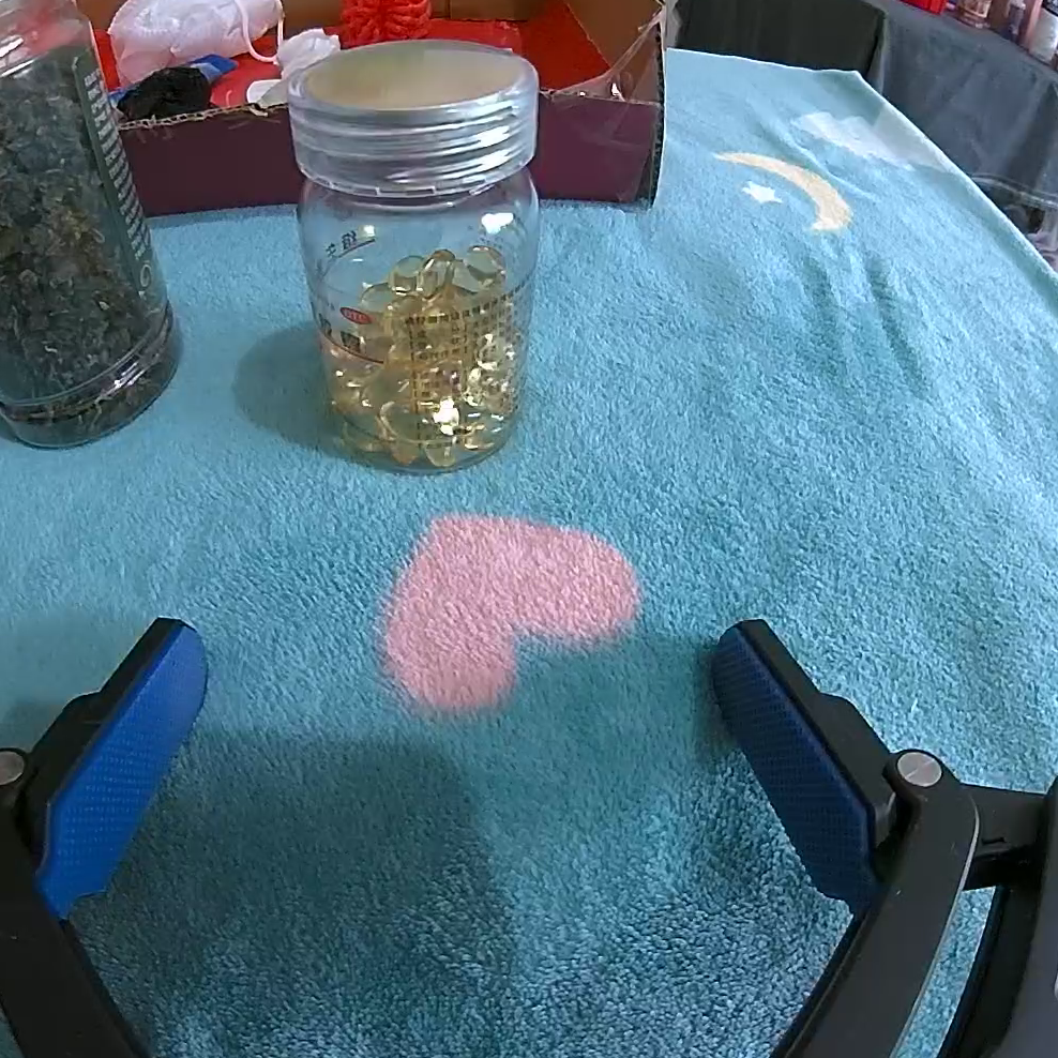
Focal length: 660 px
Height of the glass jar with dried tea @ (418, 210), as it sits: 3 in
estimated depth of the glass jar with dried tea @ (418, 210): 4 in
